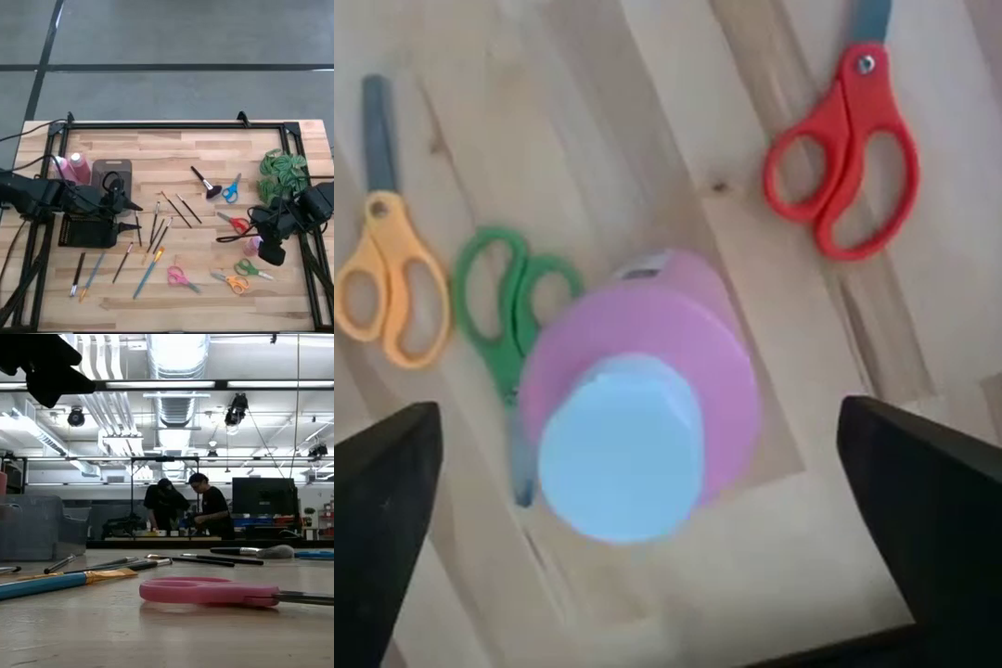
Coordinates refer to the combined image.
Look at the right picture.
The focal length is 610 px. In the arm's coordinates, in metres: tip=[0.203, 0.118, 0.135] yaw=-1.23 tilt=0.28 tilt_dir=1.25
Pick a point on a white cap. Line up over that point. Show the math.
White cap: at (622, 452)
Where the gripper would land: (659, 437)
Gap right in the picture ~ -0.005 m
Gap up in the picture ~ 0.001 m
Picture right, in the arm's axes = (cos(yaw), sin(yaw)) = (cos(-1.23), sin(-1.23)) = (0.334, -0.942)
Picture up, in the arm's axes = (-sin(yaw), cos(yaw)) = (0.942, 0.334)
Move = gap right * picture right + gap up * picture up = -0.005 * (0.334, -0.942) + 0.001 * (0.942, 0.334) = (-0.001, 0.005) m
Target = tip + move = (0.203, 0.118) + (-0.001, 0.005) = (0.202, 0.123) m
Length of the move = sqrt((-0.001)**2 + 0.005**2) = 0.005 m
Already lined up (within 0.02 m)? 0.005 < 0.02, so yes
